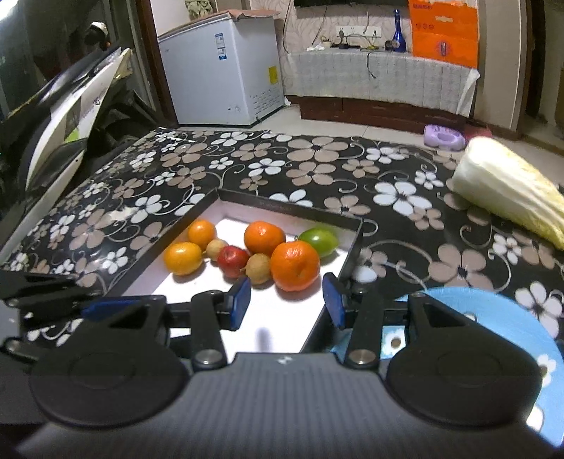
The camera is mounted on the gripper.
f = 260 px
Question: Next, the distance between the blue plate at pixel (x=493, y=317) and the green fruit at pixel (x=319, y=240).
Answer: The vector from the blue plate to the green fruit has a length of 16.9cm.

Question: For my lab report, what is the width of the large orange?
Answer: The physical width of the large orange comes out to 4.2cm.

